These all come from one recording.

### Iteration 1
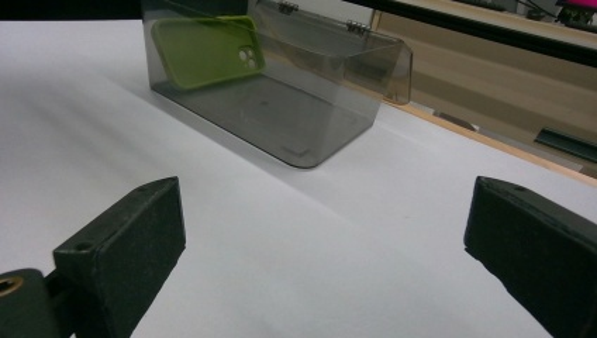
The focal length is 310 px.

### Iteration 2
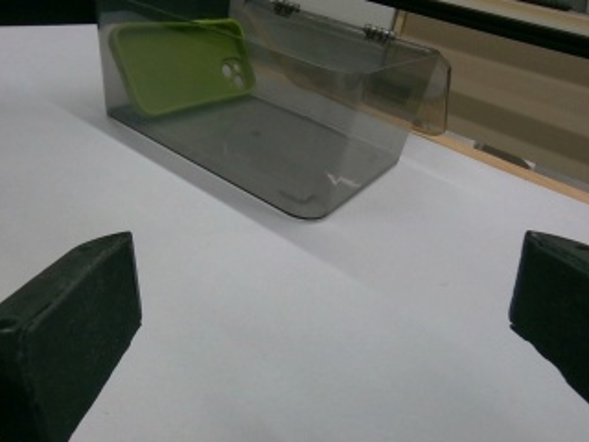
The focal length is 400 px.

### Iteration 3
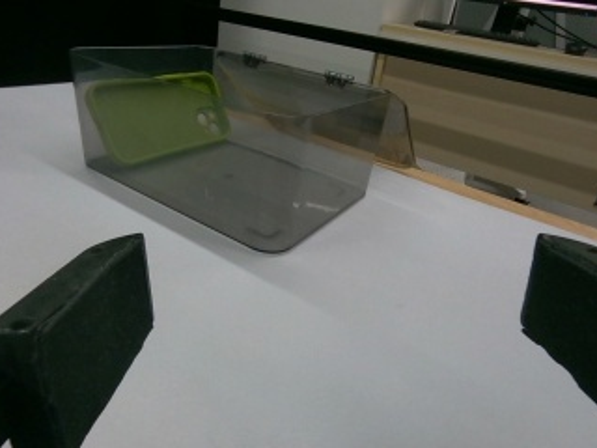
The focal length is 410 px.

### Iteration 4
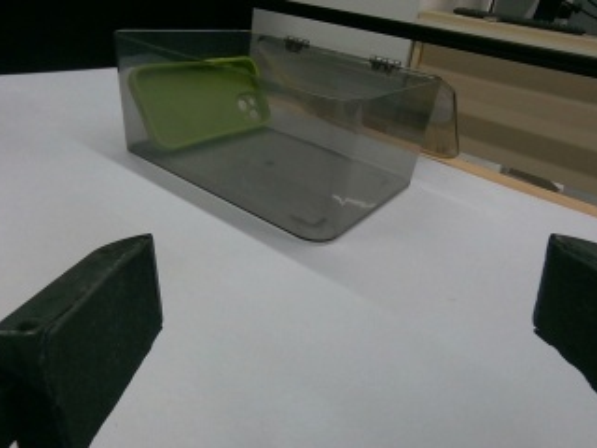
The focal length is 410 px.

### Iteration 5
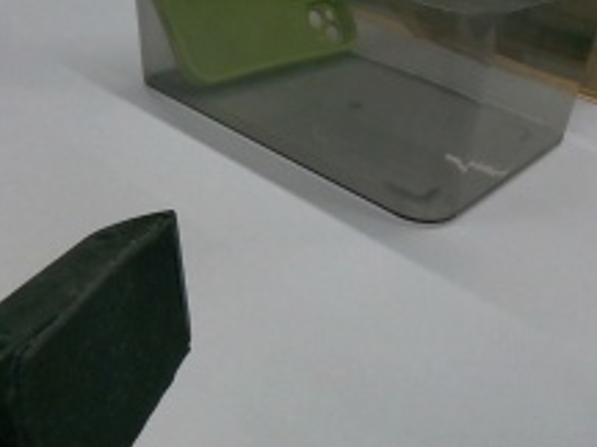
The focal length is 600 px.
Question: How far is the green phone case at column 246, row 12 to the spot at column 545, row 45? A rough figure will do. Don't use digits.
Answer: Six inches.

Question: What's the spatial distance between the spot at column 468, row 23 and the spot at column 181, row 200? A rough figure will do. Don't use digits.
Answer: Six inches.

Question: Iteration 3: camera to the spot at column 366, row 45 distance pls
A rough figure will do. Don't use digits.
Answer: Forty-six inches.

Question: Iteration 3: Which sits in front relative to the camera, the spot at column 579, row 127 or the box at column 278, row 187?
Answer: The box at column 278, row 187.

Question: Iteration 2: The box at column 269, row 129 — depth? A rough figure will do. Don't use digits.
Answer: Ten inches.

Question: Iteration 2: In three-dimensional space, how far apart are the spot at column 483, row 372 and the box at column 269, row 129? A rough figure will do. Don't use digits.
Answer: Seven inches.

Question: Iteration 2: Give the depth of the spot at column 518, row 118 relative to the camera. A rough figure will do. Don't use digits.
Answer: Fifty-one inches.

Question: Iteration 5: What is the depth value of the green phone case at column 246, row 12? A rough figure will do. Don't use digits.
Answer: Twelve inches.

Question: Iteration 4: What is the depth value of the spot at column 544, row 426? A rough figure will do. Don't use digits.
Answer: Seven inches.

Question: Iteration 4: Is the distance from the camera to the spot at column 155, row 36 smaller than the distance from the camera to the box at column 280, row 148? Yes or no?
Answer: No.

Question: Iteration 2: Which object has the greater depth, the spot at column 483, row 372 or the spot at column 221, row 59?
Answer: The spot at column 221, row 59.

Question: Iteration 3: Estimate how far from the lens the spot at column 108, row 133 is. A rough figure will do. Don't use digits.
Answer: Thirteen inches.

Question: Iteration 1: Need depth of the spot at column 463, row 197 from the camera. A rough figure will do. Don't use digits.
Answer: Eleven inches.

